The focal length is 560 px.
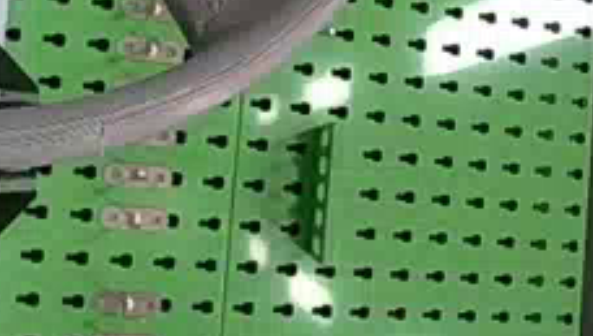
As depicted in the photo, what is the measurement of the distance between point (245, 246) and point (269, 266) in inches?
1.53

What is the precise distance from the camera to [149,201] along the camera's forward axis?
65.6 centimetres

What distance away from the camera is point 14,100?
0.425ft

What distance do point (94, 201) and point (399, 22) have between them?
44.0 centimetres

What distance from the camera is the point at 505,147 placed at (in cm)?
76.9

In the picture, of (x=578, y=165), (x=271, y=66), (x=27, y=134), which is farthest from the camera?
(x=578, y=165)

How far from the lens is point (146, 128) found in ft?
0.439

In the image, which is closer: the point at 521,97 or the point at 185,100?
the point at 185,100

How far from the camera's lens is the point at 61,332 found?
635 mm

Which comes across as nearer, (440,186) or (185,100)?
(185,100)

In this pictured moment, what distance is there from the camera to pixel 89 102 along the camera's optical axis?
128mm

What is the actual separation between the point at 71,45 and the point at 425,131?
451 mm

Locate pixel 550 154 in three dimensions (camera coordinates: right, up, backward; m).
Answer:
(0.344, 0.019, -0.785)

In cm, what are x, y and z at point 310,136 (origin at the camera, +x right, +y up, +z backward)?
(1.7, 3.9, -70.2)

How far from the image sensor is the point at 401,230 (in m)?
0.733

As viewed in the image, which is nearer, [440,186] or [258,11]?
[258,11]

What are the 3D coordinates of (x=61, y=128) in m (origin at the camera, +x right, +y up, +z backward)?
(-0.053, 0.009, -0.124)

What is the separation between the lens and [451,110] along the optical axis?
29.48 inches

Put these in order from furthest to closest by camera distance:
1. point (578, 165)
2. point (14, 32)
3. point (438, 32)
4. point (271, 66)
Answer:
point (578, 165)
point (438, 32)
point (14, 32)
point (271, 66)

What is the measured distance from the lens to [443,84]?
748mm

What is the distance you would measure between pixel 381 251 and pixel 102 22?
44.2 cm

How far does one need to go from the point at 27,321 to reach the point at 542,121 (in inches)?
27.54

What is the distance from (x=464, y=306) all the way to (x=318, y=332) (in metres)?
0.199
